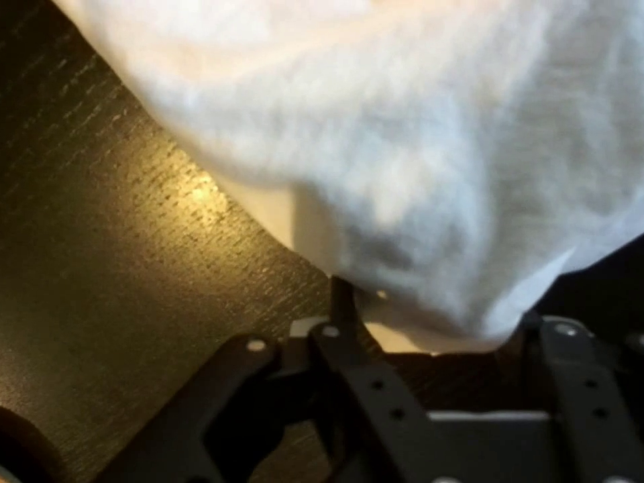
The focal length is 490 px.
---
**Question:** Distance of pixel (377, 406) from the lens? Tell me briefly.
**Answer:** About 8.9 centimeters from the camera.

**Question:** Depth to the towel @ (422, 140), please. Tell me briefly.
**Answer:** Maybe 13.3 centimeters.

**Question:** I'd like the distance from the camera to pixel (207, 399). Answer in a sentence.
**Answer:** It's 9.9 centimeters away.

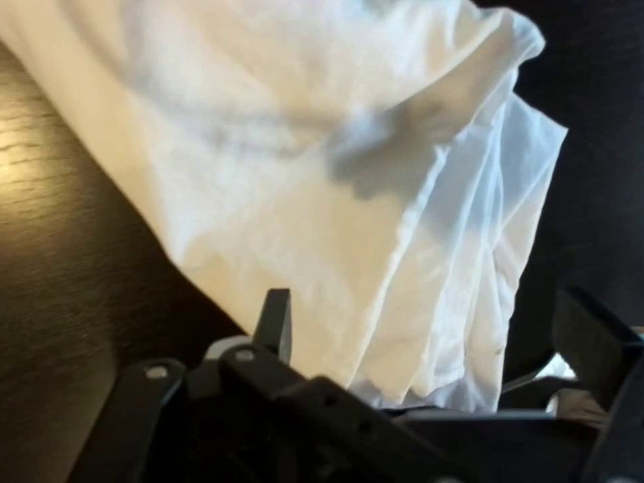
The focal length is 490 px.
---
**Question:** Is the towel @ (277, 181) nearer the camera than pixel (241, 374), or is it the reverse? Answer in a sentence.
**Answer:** The nearer one is pixel (241, 374).

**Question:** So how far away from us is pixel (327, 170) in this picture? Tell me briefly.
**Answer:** About 27.8 centimeters from the camera.

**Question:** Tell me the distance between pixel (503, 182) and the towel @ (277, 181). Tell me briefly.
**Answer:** Roughly 14.0 centimeters in a straight line.

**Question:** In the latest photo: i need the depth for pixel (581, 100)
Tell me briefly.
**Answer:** 30.3 centimeters, roughly.

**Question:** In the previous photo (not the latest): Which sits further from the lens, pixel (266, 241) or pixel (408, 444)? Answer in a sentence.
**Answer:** Pixel (266, 241) is the more distant one.

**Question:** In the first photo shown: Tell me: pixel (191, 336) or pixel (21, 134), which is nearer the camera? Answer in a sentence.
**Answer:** Pixel (21, 134) is closer.

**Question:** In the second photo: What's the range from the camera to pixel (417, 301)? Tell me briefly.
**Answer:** Around 29.9 centimeters.

